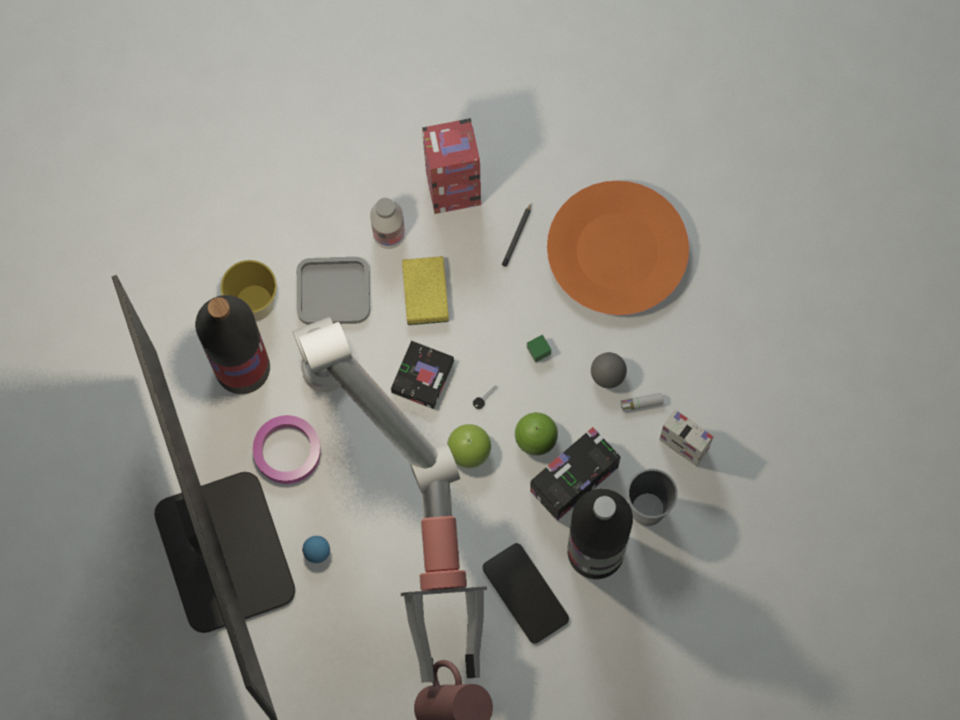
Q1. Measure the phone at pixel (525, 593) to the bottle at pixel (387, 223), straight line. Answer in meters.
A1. 0.61 m

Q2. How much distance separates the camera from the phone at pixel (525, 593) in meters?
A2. 3.41 m

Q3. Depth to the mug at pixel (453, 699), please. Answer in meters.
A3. 3.16 m

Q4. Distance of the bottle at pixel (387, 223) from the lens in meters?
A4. 3.48 m

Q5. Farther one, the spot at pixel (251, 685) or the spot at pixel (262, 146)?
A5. the spot at pixel (262, 146)

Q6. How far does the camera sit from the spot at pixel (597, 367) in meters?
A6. 3.46 m

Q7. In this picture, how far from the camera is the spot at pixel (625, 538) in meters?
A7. 3.20 m

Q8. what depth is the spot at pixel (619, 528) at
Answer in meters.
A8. 3.18 m

